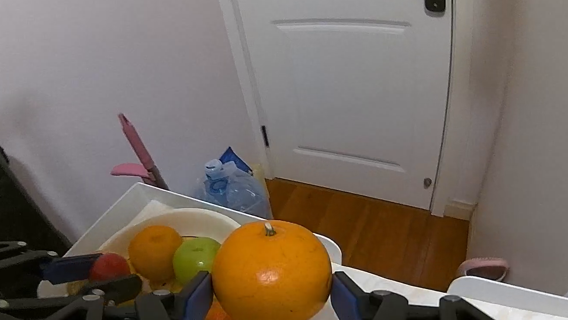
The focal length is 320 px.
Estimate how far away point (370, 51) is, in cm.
95.4
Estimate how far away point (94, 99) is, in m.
0.752
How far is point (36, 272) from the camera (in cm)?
17.1
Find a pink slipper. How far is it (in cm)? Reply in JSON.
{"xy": [486, 267], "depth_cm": 52.7}
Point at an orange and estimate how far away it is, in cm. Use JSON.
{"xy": [270, 269], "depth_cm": 12.2}
